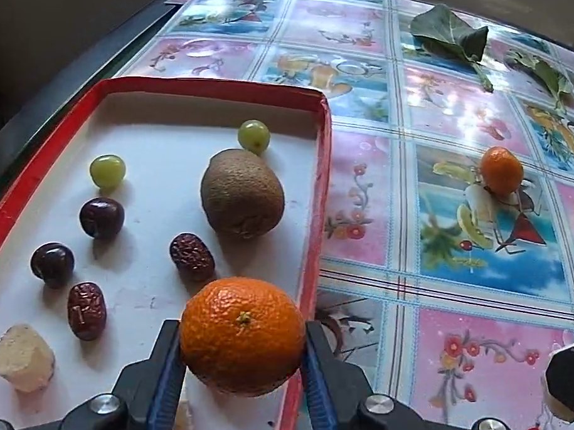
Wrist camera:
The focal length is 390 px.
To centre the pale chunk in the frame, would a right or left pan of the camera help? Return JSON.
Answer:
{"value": "left"}
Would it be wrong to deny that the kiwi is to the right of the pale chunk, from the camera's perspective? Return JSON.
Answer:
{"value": "yes"}
